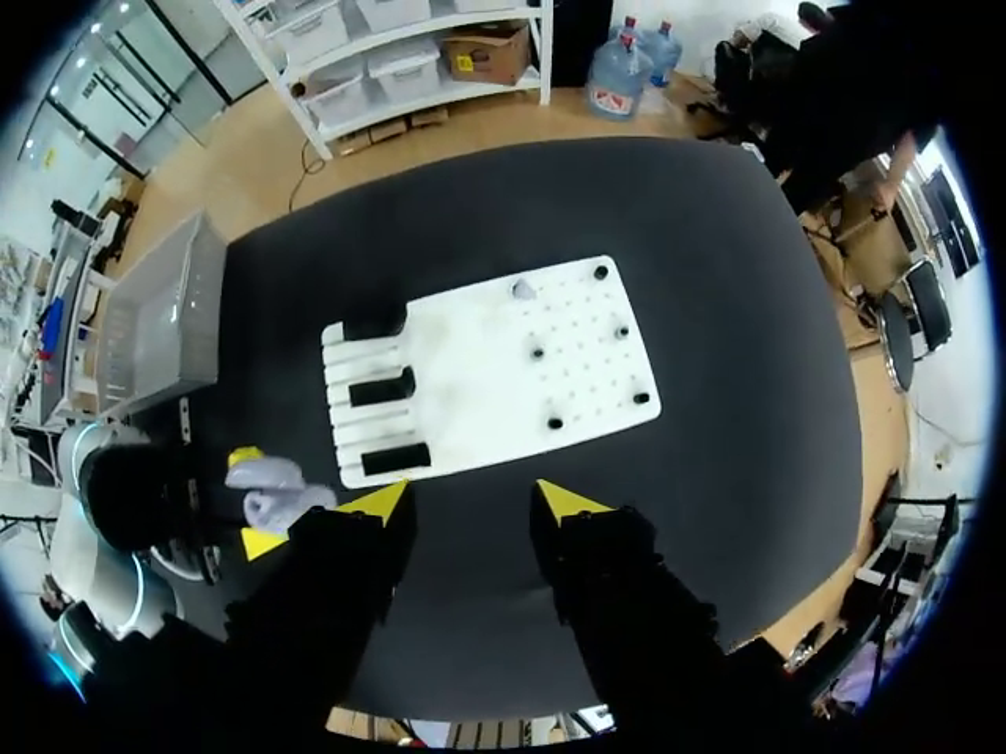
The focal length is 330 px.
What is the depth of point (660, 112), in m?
1.192
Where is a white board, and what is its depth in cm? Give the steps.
Location: (511, 354)
Edge pixels: (462, 287), (506, 461)
Size in the image = sqrt((506 - 462)^2 + (461 - 287)^2) = 179 px
Actual size ≈ 16.0 cm
Distance from the camera = focal length * actual size / size in the image = 330 * 16.0 / 179 = 29.5 cm
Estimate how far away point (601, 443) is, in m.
0.271
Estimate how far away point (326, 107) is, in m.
1.017
